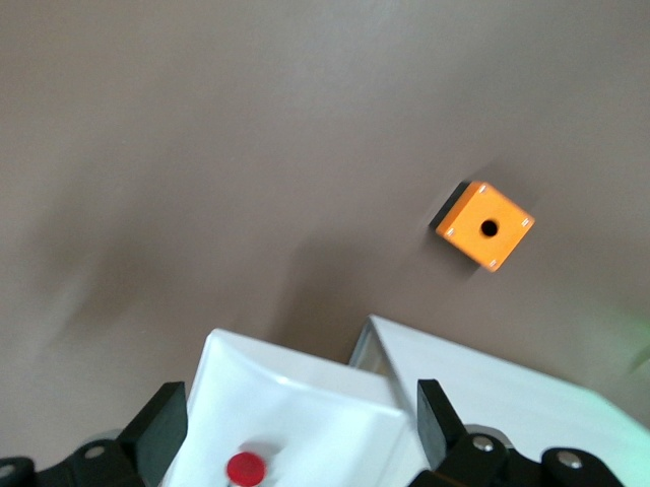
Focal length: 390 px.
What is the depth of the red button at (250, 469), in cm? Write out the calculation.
Physical size ≈ 3.6 cm
Edges: (226, 469), (265, 469)
Size in pixels = 265 - 226 = 39 px
Depth = focal length · physical size / size in pixels = 390 · 3.6 / 39 = 36.0 cm
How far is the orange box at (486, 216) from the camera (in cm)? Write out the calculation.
Physical size ≈ 7.5 cm
Edges: (462, 249), (503, 195)
Size in pixels = √((503 - 462)² + (249 - 195)²) = 68 px
Depth = focal length · physical size / size in pixels = 390 · 7.5 / 68 = 43.0 cm
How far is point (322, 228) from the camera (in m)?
0.50
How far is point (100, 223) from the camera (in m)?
0.49
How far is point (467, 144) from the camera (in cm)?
48.4
